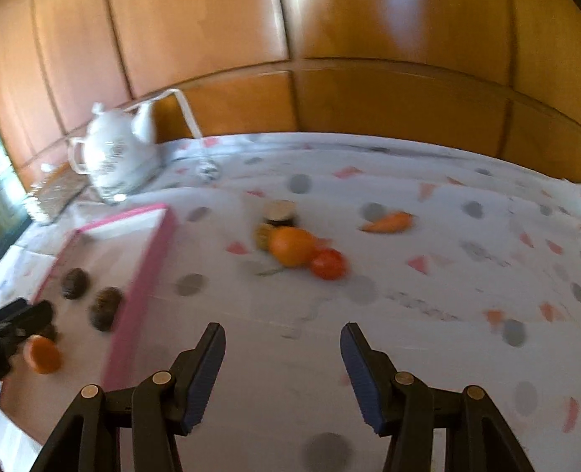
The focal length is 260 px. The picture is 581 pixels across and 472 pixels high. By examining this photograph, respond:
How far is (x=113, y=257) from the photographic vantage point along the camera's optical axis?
27.4 centimetres

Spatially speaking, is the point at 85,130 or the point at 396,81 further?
the point at 85,130

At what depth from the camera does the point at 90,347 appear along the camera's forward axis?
0.175 metres

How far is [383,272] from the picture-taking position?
0.225 meters

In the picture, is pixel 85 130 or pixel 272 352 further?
pixel 85 130

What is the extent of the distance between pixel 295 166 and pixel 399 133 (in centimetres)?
19.9

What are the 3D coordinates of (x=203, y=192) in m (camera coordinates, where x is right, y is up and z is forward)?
(-0.118, 0.060, 0.332)

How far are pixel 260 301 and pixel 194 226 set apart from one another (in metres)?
0.143

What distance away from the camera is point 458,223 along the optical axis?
0.262 m

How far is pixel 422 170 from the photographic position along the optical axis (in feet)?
1.148

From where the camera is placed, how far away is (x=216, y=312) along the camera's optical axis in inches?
7.99

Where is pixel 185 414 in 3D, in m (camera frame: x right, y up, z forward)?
(-0.029, -0.050, 0.055)

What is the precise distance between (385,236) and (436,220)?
7.7 cm

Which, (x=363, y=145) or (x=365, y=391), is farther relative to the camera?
(x=363, y=145)

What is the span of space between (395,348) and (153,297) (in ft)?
0.719

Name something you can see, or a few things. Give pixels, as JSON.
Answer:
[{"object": "orange", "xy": [42, 354]}]

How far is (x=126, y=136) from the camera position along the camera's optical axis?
0.367 metres

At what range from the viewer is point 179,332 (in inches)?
7.45
